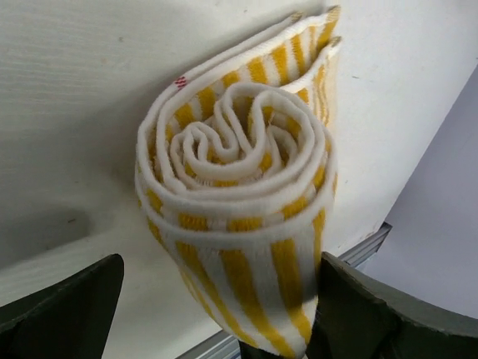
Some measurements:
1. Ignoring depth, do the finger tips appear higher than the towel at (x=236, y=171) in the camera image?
no
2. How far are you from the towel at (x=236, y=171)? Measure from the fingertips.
around 49 millimeters
